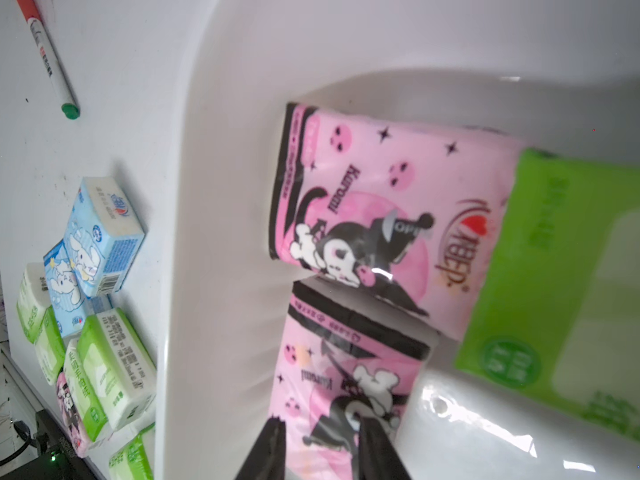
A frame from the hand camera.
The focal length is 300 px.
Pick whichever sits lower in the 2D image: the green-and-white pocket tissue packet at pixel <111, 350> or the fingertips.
The fingertips
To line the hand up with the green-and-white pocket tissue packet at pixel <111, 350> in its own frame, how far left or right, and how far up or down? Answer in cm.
15.6 left; 6.8 down
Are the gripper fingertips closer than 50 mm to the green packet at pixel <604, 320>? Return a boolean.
False
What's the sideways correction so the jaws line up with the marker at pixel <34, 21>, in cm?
24.1 left
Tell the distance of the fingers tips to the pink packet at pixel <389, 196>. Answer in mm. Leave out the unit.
72
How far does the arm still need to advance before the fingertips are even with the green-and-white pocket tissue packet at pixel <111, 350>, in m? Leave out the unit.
0.113
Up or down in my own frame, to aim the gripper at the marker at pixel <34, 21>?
up
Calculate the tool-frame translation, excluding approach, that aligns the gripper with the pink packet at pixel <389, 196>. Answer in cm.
2.0 right; 6.7 up
